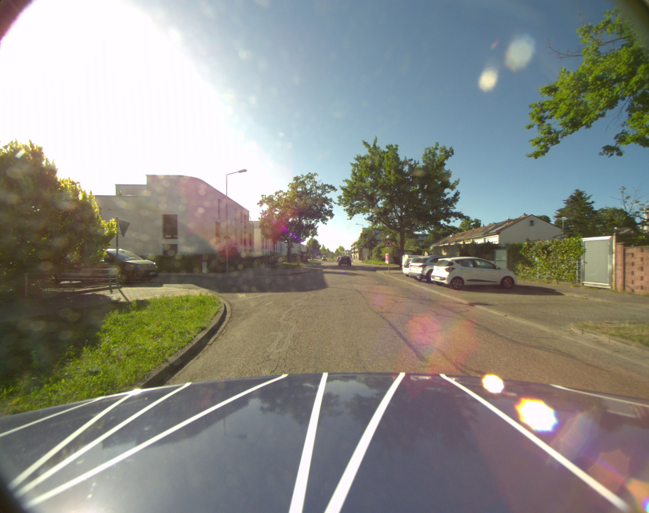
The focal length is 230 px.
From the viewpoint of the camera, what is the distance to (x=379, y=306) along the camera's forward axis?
321 inches

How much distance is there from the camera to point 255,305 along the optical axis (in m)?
7.74

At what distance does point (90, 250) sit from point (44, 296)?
2.00m

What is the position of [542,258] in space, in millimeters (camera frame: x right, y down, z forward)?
(11350, -49, 11919)

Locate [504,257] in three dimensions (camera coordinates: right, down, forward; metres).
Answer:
(11.46, -0.07, 14.59)

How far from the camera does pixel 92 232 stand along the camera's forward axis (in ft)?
28.1

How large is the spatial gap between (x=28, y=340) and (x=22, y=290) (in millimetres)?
4067

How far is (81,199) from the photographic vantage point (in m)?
8.19

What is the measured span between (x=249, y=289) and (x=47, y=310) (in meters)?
6.25

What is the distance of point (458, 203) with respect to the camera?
57.3ft

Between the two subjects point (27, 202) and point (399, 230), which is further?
point (399, 230)

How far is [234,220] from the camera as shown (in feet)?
105

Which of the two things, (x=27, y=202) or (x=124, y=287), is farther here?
(x=124, y=287)

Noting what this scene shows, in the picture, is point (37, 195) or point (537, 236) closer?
point (37, 195)

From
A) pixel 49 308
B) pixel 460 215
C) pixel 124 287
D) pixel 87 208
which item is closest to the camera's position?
pixel 49 308

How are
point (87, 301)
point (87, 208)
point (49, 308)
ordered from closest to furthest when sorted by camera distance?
1. point (49, 308)
2. point (87, 301)
3. point (87, 208)

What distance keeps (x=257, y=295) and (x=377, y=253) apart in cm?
3752

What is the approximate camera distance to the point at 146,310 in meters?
6.48

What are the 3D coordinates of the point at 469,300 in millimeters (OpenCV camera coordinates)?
(6063, 1758, 9606)

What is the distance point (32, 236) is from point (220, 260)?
1207 centimetres

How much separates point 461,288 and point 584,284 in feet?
17.3

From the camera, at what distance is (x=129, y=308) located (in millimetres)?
6674

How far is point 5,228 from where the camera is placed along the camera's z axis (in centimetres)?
612
